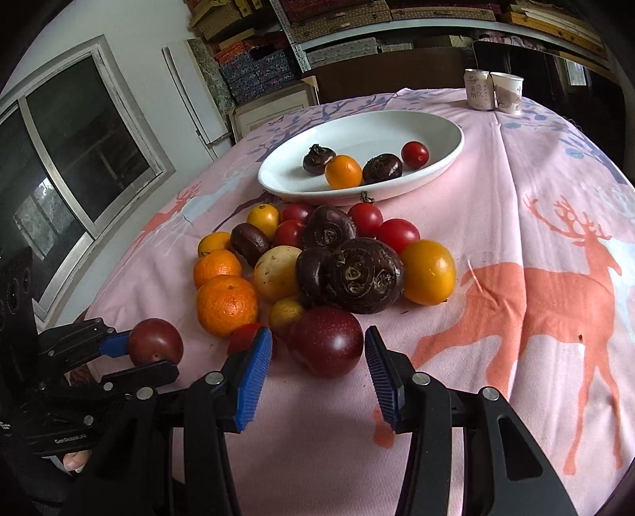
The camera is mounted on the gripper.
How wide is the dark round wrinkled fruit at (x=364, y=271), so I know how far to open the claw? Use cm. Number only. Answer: 4.0
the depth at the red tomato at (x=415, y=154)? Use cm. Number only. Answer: 22.0
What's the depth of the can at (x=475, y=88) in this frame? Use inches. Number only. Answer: 12.3
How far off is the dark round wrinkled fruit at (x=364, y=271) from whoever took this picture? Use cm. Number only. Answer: 11.8
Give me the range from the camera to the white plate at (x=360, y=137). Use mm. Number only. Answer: 333
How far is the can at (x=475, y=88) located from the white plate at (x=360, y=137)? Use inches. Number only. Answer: 11.7
